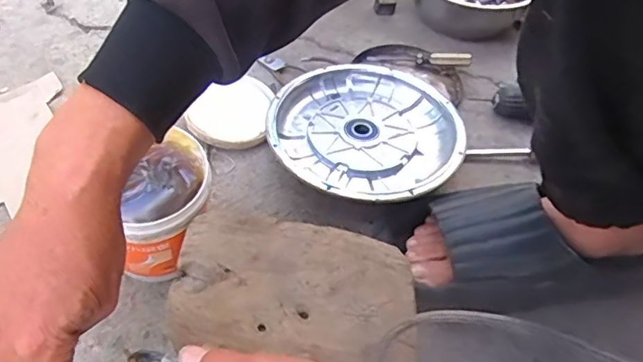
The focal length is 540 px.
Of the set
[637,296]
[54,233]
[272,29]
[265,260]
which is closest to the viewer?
[54,233]

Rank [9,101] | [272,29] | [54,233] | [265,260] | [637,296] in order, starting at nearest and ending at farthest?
[54,233], [272,29], [265,260], [637,296], [9,101]

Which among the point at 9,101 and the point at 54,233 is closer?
the point at 54,233

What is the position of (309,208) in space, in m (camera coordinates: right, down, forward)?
(-0.017, 0.030, 0.617)

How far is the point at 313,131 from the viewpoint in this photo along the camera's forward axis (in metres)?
0.64

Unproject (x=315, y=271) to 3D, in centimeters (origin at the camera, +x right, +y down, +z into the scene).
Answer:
(-0.8, 7.2, 44.7)

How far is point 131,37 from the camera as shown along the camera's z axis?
0.29 metres

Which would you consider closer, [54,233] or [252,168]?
[54,233]

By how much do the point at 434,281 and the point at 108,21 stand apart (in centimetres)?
60.4

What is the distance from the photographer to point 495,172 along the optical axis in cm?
67.7

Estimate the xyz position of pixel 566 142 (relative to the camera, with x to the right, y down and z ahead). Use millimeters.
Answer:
(157, -27, 397)

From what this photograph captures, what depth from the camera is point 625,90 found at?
1.104 ft

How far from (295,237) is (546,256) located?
0.22 metres

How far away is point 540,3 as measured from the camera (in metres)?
0.33

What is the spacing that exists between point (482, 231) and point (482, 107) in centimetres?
24.5

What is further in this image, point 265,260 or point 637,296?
point 637,296

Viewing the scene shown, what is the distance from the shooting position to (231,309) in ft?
1.37

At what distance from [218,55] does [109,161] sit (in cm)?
9.0

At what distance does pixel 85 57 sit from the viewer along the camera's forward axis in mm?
727

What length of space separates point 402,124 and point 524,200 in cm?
16.0

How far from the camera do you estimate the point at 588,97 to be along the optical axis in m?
0.35

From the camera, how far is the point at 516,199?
22.29 inches

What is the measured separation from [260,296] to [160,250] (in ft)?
0.39
